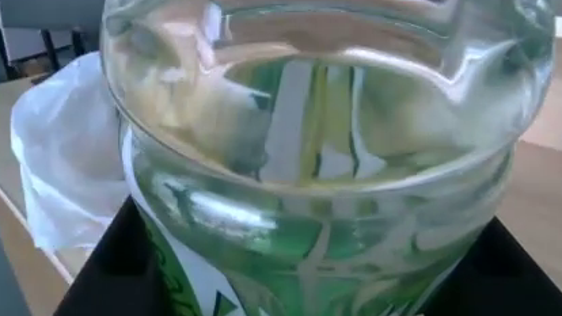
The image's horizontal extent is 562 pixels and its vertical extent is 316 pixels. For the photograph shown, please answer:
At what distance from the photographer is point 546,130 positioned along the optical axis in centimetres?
53.9

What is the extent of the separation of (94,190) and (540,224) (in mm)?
447

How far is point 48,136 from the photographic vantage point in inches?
19.09

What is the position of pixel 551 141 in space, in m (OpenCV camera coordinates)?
(0.322, -0.019, 0.539)

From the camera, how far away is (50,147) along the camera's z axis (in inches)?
19.22

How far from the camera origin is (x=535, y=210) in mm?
438

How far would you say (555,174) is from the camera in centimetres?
49.6

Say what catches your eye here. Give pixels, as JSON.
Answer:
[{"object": "bottle", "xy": [326, 145]}]

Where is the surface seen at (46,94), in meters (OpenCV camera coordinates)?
(-0.255, -0.070, 0.473)

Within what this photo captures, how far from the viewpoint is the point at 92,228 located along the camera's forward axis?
0.382 m

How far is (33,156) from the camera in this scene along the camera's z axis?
1.512 ft

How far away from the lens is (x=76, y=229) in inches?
15.04
